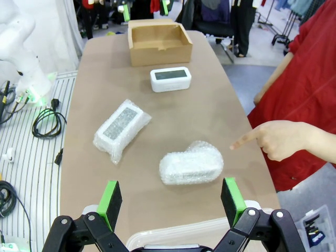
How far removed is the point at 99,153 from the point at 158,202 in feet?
0.701

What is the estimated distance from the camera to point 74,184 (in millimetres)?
458

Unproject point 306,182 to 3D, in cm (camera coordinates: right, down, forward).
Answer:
(132.1, 50.2, 143.9)

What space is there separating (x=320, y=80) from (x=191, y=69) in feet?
1.573

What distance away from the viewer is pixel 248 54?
2.433m

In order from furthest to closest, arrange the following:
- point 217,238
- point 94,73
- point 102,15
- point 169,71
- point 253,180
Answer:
point 102,15
point 94,73
point 169,71
point 253,180
point 217,238

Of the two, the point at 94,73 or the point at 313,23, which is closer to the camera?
the point at 313,23

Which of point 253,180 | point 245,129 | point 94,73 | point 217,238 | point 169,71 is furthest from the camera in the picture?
point 94,73

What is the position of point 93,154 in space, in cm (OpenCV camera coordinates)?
(-21.2, 7.1, 51.2)

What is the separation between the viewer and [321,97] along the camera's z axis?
40.5 centimetres

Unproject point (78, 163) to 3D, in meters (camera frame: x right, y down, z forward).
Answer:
(-0.252, 0.096, 0.493)

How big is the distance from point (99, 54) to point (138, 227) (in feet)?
2.317

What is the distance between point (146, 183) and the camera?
47.5cm

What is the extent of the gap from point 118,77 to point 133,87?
0.085 metres

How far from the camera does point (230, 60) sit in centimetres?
229.6

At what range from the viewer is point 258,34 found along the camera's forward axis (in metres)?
2.877

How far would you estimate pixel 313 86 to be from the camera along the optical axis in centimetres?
43.1

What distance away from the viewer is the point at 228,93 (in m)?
0.670

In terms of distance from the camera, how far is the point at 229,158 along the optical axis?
0.526 meters

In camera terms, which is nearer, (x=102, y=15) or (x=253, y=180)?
(x=253, y=180)

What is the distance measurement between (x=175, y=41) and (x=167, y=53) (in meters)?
0.186

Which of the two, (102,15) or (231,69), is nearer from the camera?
(231,69)

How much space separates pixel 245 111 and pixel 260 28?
7.842 ft
